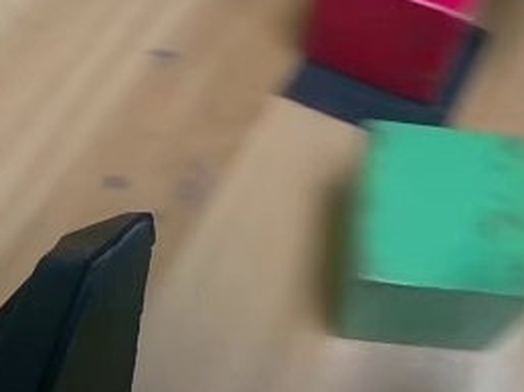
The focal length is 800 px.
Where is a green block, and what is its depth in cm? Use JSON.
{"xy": [444, 265], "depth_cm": 16.6}
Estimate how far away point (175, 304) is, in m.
0.195
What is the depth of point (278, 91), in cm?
22.7
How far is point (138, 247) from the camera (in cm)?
11.2
